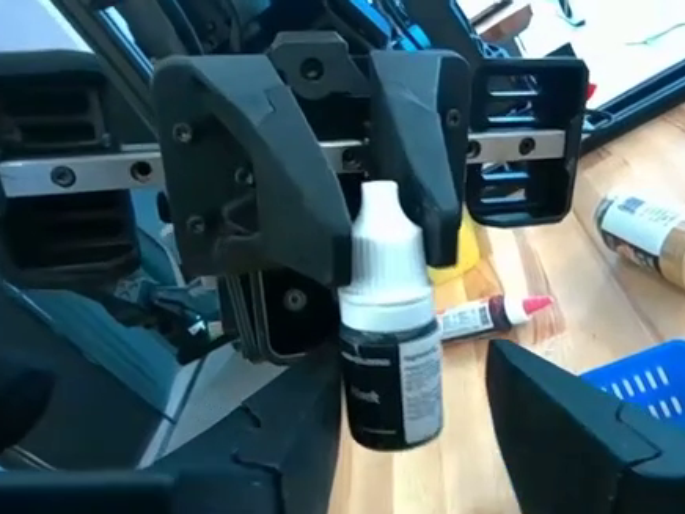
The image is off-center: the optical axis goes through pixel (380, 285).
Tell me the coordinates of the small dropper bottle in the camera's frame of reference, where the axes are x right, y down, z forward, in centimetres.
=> (0.2, 0.9, 8.6)
